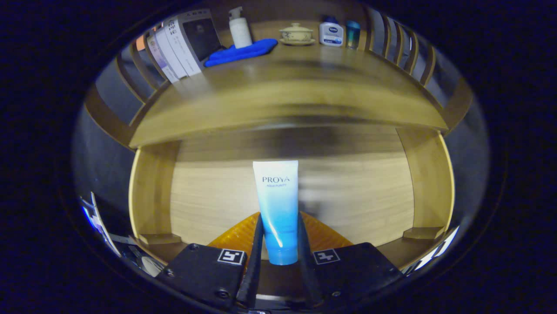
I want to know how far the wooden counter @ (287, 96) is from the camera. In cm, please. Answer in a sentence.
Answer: The wooden counter @ (287, 96) lies at roughly 12.5 cm from the camera.
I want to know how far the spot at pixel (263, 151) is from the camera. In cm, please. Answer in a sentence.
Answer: The spot at pixel (263, 151) lies at roughly 26.0 cm from the camera.
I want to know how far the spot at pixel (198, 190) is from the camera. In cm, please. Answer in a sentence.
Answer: The spot at pixel (198, 190) lies at roughly 23.0 cm from the camera.
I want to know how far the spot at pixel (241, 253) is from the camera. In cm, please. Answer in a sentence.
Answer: The spot at pixel (241, 253) lies at roughly 6.1 cm from the camera.
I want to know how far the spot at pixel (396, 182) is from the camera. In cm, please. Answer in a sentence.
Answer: The spot at pixel (396, 182) lies at roughly 20.2 cm from the camera.
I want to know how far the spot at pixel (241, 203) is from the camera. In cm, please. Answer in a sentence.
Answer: The spot at pixel (241, 203) lies at roughly 21.7 cm from the camera.
